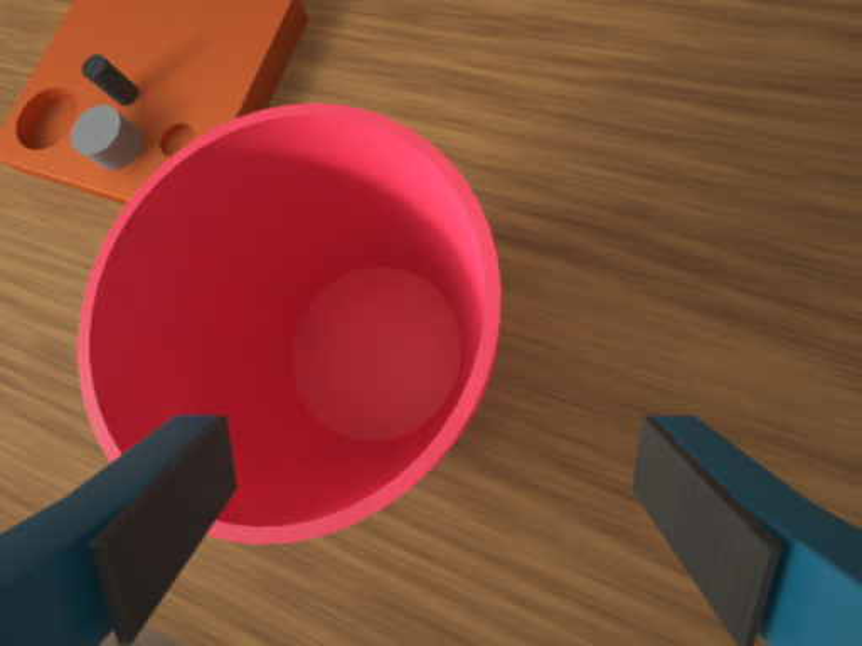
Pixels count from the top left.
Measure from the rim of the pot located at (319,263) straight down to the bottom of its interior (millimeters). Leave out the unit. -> 111
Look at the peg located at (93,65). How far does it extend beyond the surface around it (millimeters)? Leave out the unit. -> 26
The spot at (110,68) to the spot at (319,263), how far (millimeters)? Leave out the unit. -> 193
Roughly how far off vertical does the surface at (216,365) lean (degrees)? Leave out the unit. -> 9
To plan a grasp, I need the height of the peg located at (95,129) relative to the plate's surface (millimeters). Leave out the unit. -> 17
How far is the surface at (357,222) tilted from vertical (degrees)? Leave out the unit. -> 12
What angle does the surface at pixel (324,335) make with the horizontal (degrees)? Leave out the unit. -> 0
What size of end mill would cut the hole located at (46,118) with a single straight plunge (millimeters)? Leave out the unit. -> 51
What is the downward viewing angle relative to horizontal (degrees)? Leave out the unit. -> 75
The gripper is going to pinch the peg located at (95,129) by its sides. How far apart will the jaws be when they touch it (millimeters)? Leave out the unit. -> 36
